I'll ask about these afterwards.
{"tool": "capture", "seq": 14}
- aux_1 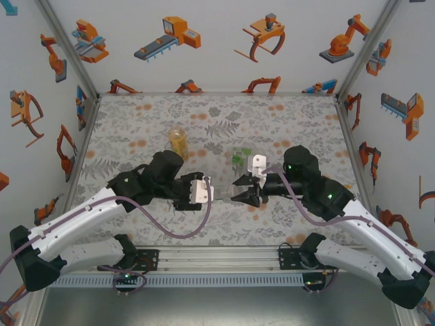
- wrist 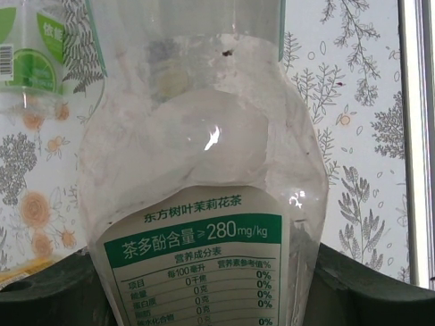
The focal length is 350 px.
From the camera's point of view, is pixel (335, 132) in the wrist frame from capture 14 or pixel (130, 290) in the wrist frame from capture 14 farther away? Pixel (335, 132) in the wrist frame from capture 14
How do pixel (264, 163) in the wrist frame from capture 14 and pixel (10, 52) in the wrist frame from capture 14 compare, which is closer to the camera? Pixel (264, 163) in the wrist frame from capture 14
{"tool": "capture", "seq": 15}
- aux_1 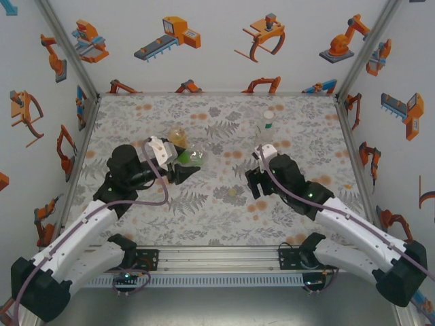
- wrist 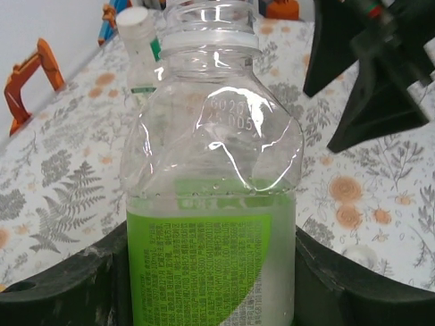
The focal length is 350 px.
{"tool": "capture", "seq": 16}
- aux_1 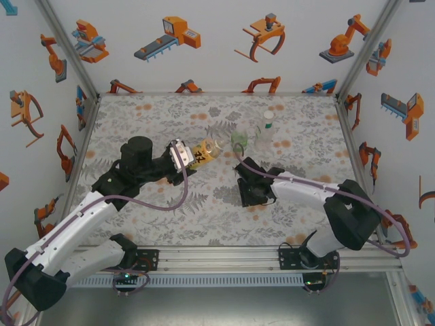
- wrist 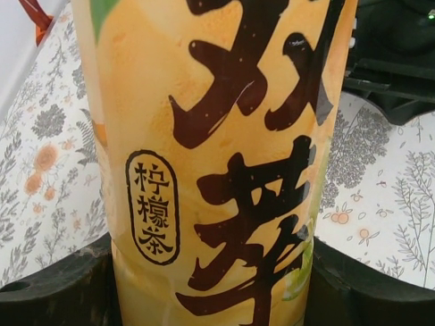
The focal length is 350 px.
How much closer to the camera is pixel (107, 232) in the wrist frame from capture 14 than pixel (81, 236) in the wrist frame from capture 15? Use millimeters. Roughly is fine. 387 millimetres
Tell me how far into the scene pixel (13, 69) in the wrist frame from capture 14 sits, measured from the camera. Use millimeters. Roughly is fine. 323 millimetres
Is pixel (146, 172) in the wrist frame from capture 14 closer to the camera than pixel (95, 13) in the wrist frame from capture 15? Yes
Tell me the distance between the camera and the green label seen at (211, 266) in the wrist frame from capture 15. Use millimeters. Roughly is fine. 93 millimetres
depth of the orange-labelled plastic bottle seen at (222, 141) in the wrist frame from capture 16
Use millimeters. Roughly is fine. 60 millimetres
